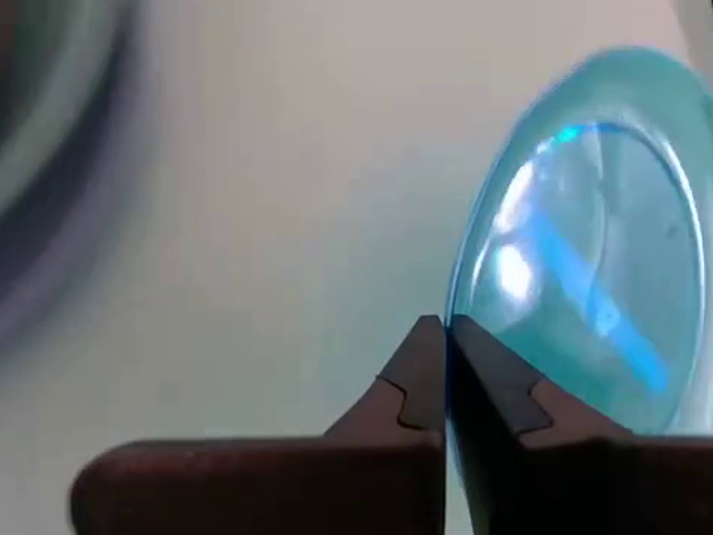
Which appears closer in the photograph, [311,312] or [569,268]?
[569,268]

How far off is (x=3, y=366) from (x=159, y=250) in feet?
0.162

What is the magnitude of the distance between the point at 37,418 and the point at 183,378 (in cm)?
3.7

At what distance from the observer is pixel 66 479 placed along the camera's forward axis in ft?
0.450

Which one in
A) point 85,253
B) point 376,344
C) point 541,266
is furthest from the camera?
point 376,344

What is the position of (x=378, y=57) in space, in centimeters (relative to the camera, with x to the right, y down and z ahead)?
(0.8, -7.7, 17.7)

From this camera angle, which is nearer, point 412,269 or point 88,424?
point 88,424

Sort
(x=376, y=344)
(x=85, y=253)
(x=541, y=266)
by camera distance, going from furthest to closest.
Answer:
(x=376, y=344) > (x=85, y=253) > (x=541, y=266)

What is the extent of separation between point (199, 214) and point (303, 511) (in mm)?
131

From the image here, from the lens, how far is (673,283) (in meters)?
0.143

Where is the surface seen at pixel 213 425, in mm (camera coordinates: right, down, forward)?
(-43, 48, 149)

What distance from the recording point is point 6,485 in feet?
0.436

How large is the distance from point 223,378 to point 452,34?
153 mm

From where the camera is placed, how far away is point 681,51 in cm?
22.7

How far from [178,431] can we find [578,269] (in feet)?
0.407

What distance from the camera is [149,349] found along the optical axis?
0.480 feet

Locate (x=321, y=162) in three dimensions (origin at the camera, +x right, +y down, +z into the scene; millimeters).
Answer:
(-12, -36, 167)

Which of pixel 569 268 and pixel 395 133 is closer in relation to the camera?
pixel 569 268

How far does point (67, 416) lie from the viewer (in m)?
0.139

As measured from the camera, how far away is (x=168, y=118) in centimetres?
15.4

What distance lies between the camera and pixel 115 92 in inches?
5.82

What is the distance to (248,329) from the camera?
15.5 cm

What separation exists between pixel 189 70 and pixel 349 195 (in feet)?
0.210
